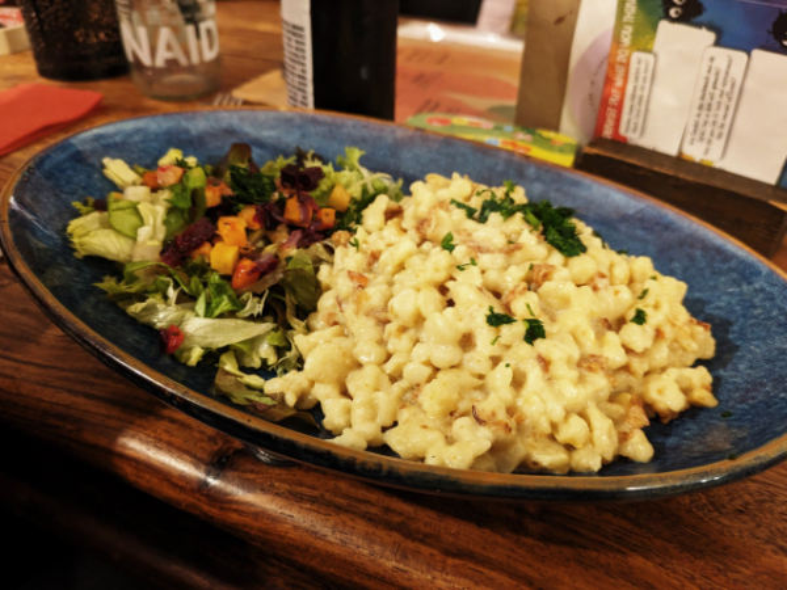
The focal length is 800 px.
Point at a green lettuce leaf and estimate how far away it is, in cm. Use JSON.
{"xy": [196, 324], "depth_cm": 29.0}
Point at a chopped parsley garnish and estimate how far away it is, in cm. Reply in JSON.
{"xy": [537, 219], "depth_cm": 31.3}
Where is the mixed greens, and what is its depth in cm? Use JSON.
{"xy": [227, 253], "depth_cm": 30.7}
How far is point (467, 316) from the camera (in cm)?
27.8
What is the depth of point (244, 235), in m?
0.317
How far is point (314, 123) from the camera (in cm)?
39.0
